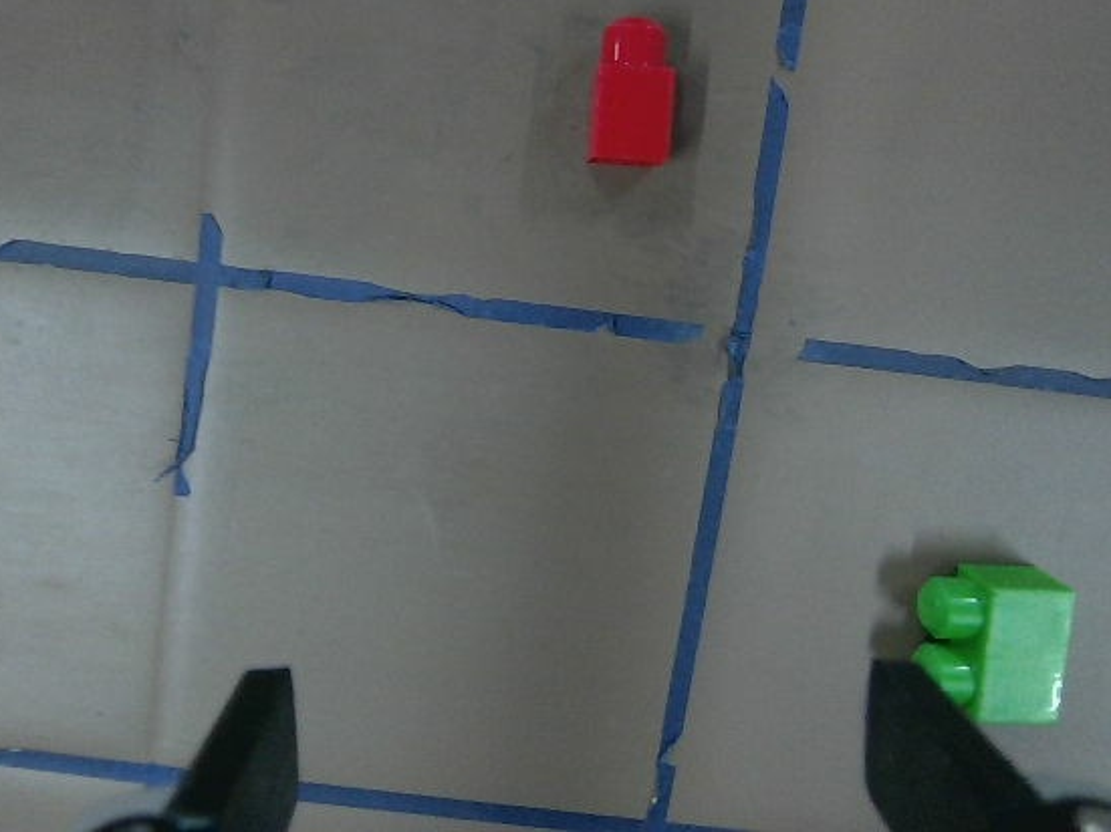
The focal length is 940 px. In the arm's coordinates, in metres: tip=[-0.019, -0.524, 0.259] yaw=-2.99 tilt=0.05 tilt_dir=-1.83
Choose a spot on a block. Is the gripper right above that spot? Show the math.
Block: pixel (997, 621)
Going straight down, the gripper lands at: (522, 438)
Offset right in the picture ≈ 0.202 m
Offset up in the picture ≈ -0.081 m
Picture right, in the arm's axes = (cos(yaw), sin(yaw)) = (cos(-2.99), sin(-2.99)) = (-0.989, -0.151)
Picture up, in the arm's axes = (-sin(yaw), cos(yaw)) = (0.151, -0.989)
Move = offset right · picture right + offset up · picture up = 0.202 · (-0.989, -0.151) + (-0.081) · (0.151, -0.989) = (-0.212, 0.050) m
Goal = tip + move = (-0.019, -0.524) + (-0.212, 0.050) = (-0.231, -0.474) m
Length of the move = √((-0.212)² + 0.050²) = 0.218 m
Lined up (within 0.02 m)? 0.218 ≥ 0.02, so no
